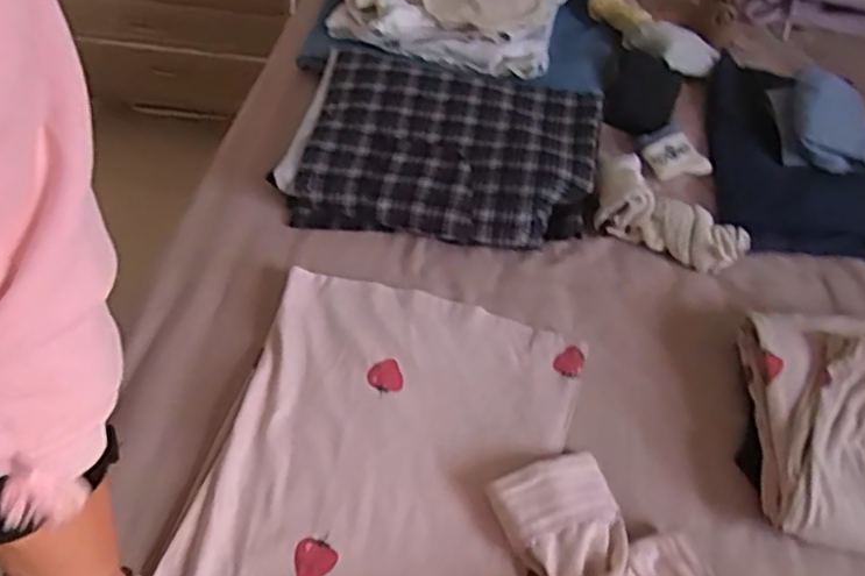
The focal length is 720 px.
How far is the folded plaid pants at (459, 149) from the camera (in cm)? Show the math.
Opposite edges: (290, 145), (594, 180)
Physical size: about 31.9 cm
Size in the image = sqrt((594 - 290)^2 + (180 - 145)^2) = 306 px
Depth = focal length * physical size / size in the image = 720 * 31.9 / 306 = 75.1 cm
